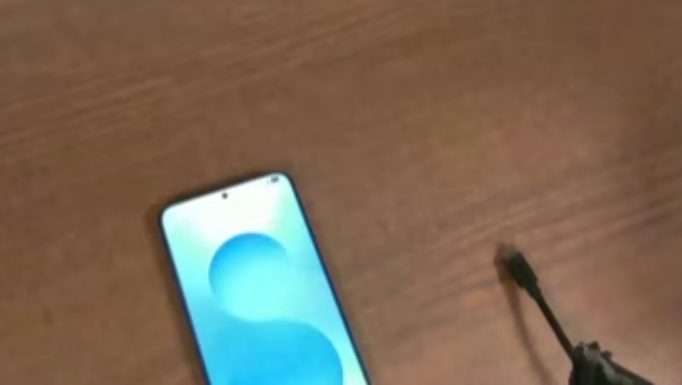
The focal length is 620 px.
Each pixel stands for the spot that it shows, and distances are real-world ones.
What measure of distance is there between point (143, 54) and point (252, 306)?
0.16m

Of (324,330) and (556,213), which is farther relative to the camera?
(556,213)

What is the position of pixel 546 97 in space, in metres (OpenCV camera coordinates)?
(0.127, -0.059, 0.393)

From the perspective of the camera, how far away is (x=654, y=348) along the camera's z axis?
1.149 feet

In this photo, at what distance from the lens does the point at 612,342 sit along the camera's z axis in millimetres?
347

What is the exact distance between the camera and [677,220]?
1.243 ft

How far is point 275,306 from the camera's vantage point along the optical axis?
316mm

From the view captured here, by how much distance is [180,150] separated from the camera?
1.119ft

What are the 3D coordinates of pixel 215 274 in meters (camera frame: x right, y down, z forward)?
(-0.066, 0.042, 0.317)

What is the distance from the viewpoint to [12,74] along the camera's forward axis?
13.35 inches

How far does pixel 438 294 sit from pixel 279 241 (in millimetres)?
90

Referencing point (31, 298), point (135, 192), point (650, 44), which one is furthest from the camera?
point (650, 44)

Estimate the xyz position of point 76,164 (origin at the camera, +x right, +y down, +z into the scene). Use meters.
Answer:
(-0.146, -0.016, 0.328)

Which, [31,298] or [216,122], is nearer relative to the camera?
[31,298]

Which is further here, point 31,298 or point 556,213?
point 556,213

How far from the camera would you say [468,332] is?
33.5 cm

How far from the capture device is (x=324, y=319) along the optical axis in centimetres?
31.9

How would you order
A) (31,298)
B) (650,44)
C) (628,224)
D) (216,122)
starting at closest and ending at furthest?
1. (31,298)
2. (216,122)
3. (628,224)
4. (650,44)

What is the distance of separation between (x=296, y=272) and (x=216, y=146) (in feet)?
0.28

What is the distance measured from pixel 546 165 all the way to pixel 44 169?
289 mm

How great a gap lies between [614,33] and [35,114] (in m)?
0.37

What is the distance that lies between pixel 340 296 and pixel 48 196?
0.544ft

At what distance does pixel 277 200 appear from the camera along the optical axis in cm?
33.4
